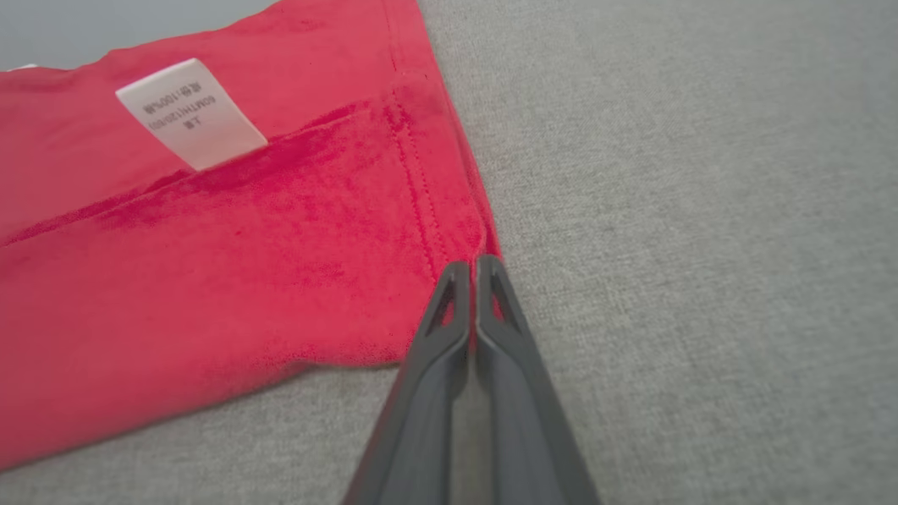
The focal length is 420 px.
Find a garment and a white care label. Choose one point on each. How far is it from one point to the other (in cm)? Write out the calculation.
Garment: pixel (145, 283), depth ≈ 12.3 cm
White care label: pixel (179, 101), depth ≈ 11.3 cm
Offset in the image plane ≈ 5.4 cm
Depth offset = 12.3 - 11.3 = 1.0 cm
Straight-line distance = √(offset in the image plane² + depth offset²) = √(5.4² + 1.0²) = 5.5 cm
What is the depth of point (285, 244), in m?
0.124
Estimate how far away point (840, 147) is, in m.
0.117
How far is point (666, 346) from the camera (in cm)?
9.5
